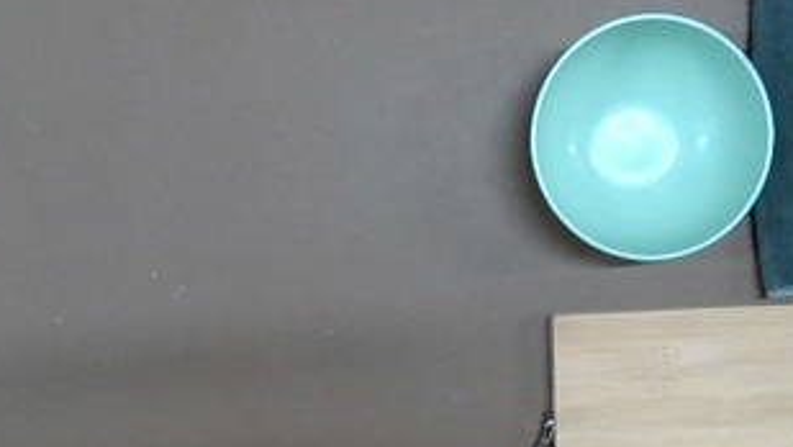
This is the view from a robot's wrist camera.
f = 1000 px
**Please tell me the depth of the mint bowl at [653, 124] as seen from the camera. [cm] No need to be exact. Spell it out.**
Fifty-eight centimetres

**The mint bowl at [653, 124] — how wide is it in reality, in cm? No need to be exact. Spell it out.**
Thirteen centimetres

